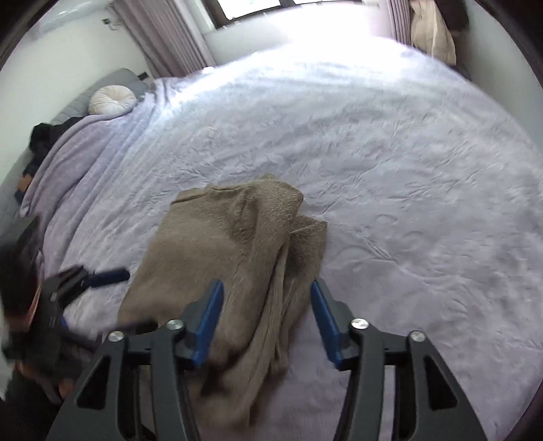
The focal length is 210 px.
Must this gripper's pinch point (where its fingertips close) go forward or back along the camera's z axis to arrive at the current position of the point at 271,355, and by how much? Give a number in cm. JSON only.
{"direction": "forward", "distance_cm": 2.6}

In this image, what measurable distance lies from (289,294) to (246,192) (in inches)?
5.02

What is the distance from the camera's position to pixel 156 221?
0.362 meters

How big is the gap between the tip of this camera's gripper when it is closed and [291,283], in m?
0.072

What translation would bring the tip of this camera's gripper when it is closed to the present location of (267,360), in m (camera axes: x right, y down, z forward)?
(-0.001, 0.073, 0.022)

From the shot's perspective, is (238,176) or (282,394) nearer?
(282,394)

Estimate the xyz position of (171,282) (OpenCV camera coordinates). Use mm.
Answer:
(-106, 58, 212)

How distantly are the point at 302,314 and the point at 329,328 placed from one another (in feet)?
0.369

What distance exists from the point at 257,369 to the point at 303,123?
0.405 meters

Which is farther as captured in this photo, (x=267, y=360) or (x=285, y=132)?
(x=285, y=132)

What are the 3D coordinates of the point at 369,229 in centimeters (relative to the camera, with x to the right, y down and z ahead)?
(11.4, -0.1, 21.3)

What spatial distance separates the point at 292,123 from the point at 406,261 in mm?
338

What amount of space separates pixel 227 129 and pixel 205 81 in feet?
2.912

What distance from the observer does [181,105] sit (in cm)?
81.6

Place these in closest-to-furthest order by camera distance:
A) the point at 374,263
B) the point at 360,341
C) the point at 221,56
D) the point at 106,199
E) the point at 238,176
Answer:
the point at 360,341
the point at 374,263
the point at 238,176
the point at 106,199
the point at 221,56

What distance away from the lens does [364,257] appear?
0.651 feet

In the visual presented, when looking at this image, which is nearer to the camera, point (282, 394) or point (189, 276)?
point (282, 394)

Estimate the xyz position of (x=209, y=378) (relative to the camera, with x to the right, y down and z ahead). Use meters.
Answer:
(-0.052, 0.135, 0.151)

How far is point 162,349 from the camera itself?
0.202ft

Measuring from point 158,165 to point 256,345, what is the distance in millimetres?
529

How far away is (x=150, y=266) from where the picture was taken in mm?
232

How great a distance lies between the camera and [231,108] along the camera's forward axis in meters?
0.546

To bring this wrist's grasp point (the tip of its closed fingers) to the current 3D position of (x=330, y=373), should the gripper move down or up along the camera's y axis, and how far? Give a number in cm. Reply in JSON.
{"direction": "down", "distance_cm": 9.1}

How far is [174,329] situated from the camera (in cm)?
7.3

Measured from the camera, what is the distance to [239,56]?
1400mm

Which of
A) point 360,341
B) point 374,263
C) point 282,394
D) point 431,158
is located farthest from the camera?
point 431,158

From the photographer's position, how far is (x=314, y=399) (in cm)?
13.7
